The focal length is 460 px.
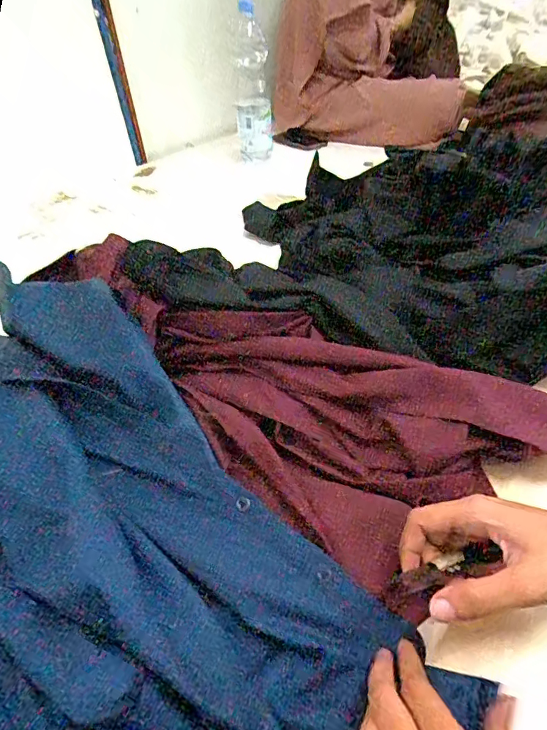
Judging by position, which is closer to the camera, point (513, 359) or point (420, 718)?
point (420, 718)

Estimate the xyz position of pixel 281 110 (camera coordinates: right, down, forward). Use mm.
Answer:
(21, -673, 1218)

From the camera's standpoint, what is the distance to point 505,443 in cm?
39.7

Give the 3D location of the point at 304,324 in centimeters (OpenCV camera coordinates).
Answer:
(3.3, -4.2, 48.5)

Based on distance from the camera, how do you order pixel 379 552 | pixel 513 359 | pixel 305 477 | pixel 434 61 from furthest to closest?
pixel 434 61
pixel 513 359
pixel 305 477
pixel 379 552

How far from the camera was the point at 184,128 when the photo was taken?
1.324 metres

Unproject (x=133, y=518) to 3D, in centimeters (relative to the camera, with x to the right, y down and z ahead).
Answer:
(-11.2, 12.3, 37.6)

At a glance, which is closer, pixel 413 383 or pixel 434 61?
pixel 413 383

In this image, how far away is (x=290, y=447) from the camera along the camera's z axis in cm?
41.7

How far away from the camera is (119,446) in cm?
41.5

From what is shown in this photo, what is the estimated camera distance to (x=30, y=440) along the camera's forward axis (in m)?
0.422

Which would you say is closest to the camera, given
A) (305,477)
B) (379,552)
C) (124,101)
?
(379,552)

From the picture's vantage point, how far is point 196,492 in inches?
15.35

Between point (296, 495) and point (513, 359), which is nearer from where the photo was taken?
point (296, 495)

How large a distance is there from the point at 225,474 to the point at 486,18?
1956mm

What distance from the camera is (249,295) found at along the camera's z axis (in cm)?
51.6

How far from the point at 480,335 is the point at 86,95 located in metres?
1.071

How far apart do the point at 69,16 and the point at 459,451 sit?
1.213 metres

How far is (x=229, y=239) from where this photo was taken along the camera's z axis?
93.2cm

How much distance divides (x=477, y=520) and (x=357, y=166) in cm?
107.5

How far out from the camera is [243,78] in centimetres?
109.3

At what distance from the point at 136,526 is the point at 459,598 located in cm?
24.0

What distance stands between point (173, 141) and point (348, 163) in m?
0.545
